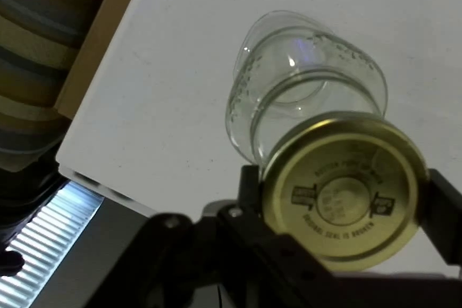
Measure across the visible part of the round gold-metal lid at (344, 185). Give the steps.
Real size: about 6.3 cm
Edges: (280, 140), (413, 234)
Size in the image = sqrt((413 - 280)^2 + (234 - 140)^2) = 163 px
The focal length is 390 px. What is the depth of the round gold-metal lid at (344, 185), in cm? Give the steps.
Distance = focal length * real size / size in the image = 390 * 6.3 / 163 = 15.1 cm
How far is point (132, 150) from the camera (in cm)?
36.7
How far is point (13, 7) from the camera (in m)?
0.348
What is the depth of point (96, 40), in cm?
36.2
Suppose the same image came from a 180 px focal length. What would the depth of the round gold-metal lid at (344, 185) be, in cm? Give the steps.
Distance = focal length * real size / size in the image = 180 * 6.3 / 163 = 7.0 cm
